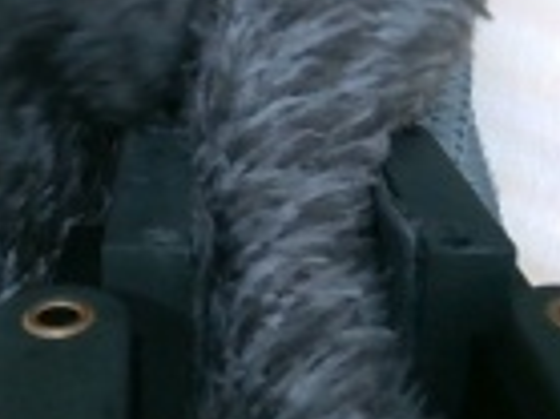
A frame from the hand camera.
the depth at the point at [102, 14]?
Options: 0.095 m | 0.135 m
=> 0.095 m
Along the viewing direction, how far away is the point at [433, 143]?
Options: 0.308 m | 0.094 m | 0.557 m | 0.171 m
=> 0.094 m
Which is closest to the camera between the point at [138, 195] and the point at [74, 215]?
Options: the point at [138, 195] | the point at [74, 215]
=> the point at [138, 195]
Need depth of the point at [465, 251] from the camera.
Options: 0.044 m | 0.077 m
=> 0.077 m
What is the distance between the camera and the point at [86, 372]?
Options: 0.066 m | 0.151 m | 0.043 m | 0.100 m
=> 0.066 m
